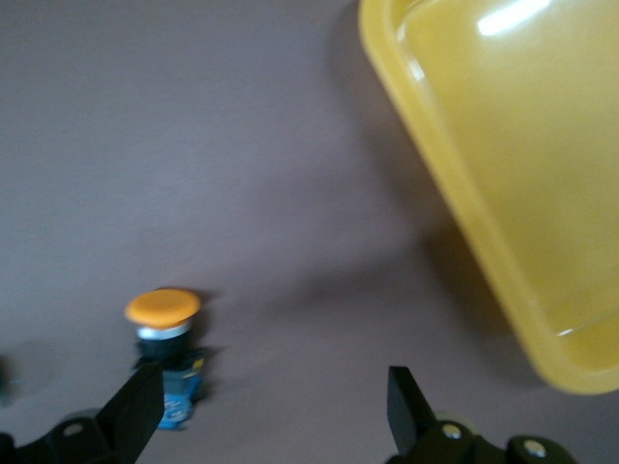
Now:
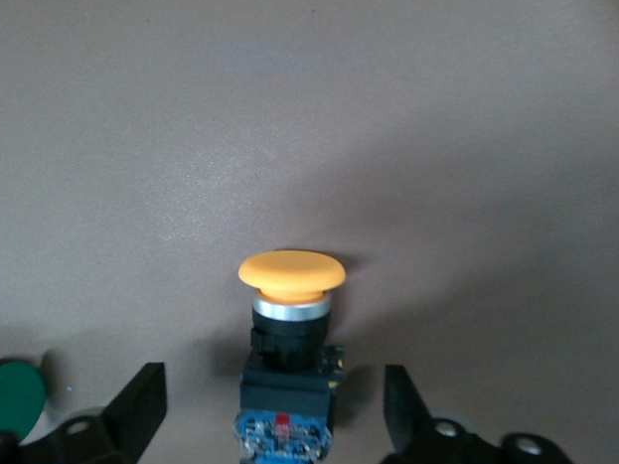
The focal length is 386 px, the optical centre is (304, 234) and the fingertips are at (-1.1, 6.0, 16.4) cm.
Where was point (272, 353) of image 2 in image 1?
[151, 357]
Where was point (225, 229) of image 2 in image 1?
[123, 274]
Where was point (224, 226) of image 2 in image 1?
[124, 271]
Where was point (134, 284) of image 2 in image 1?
[61, 310]
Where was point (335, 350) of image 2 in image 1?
[196, 352]
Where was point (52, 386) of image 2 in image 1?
[3, 381]
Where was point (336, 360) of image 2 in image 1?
[196, 359]
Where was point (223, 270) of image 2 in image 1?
[123, 301]
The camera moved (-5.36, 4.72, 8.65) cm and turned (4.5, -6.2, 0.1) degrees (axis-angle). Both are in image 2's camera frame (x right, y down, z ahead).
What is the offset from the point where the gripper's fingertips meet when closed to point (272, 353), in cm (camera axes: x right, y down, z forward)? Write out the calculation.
Match in image 1: (151, 357)
Lens distortion: small
Without the rotation = (151, 357) rotated by (-4.5, 6.2, -0.1) degrees = (194, 386)
Shift in x = 194 − 272 = -78 px
Pixels from centre = 194 − 304 = -110 px
Depth = (focal length × move right − pixels from centre × move ahead) ÷ shift = (386 × (-5.36) − (-110) × 8.65) ÷ (-78) = (-2068.96 − (-951.5)) ÷ (-78) = -1117.46 ÷ (-78) = 14.3 cm
Right of the camera = (x − centre x) × depth ÷ focal length = (272 − 304) × 14.3 ÷ 386 = -1.2 cm
Down from the camera = (y − centre y) × depth ÷ focal length = (353 − 234) × 14.3 ÷ 386 = 4.4 cm
From the fingertips = (right, down, depth) − fingertips = (-1.2, 4.4, 14.3) − (-1.1, 6.0, 16.4) = (-0.1, -1.6, -2.1) cm
Would the fingertips close on that exact spot? maybe
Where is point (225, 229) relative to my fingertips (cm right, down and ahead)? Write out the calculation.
Match in image 1: (123, 274)
Lens distortion: small
Without the rotation = (123, 274) rotated by (-4.5, 6.2, -0.1) degrees = (170, 303)
Shift in y = 303 − 229 = 74 px
Pixels from centre = 303 − 234 = 69 px
Depth = (focal length × move down − pixels from centre × move ahead) ÷ shift = (386 × 4.72 − 69 × 8.65) ÷ 74 = (1821.92 − 596.85) ÷ 74 = 1225.07 ÷ 74 = 16.6 cm
Right of the camera = (x − centre x) × depth ÷ focal length = (225 − 304) × 16.6 ÷ 386 = -3.4 cm
Down from the camera = (y − centre y) × depth ÷ focal length = (229 − 234) × 16.6 ÷ 386 = -0.2 cm
From the fingertips = (right, down, depth) − fingertips = (-3.4, -0.2, 16.6) − (-1.1, 6.0, 16.4) = (-2.3, -6.2, 0.2) cm
Would the fingertips close on that exact spot? no
